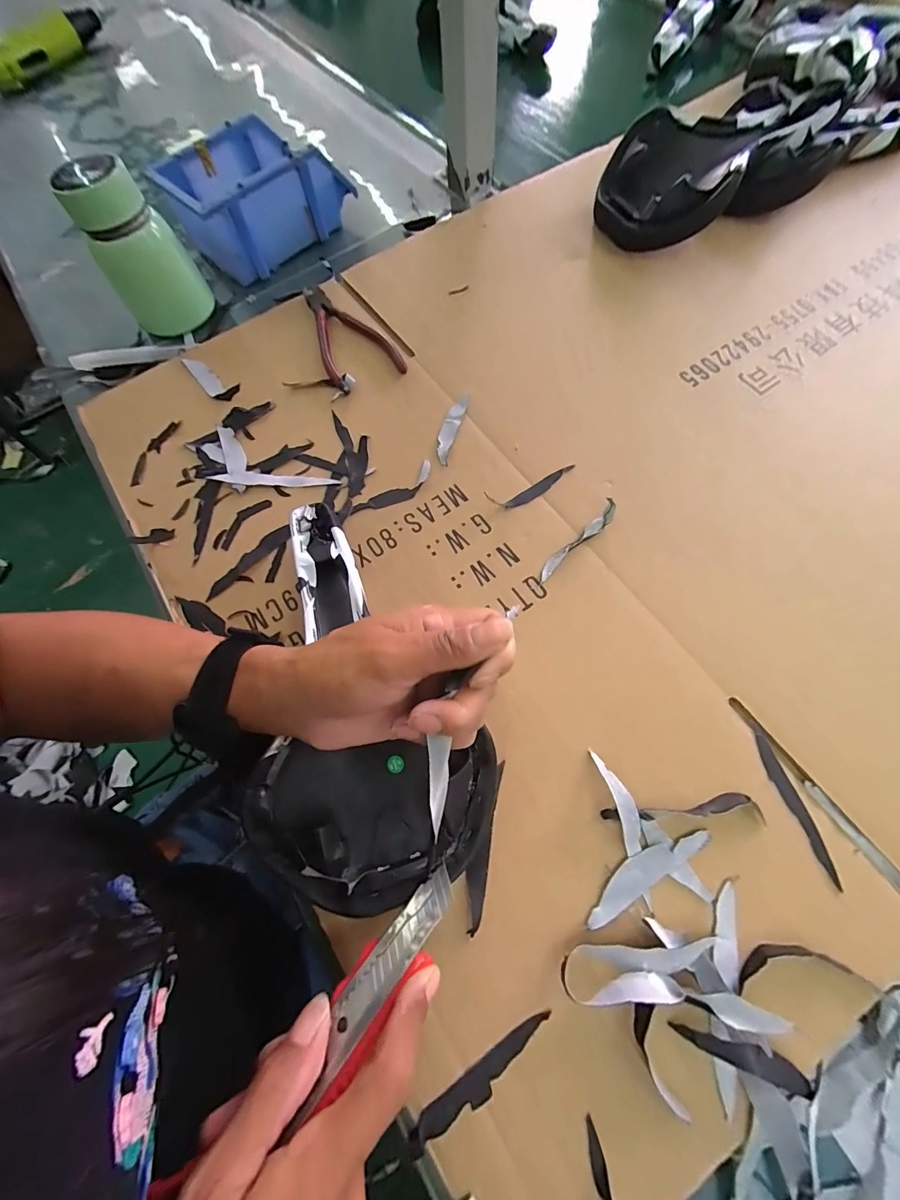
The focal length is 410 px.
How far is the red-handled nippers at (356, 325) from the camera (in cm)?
39.8
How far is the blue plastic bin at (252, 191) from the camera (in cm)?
45.1
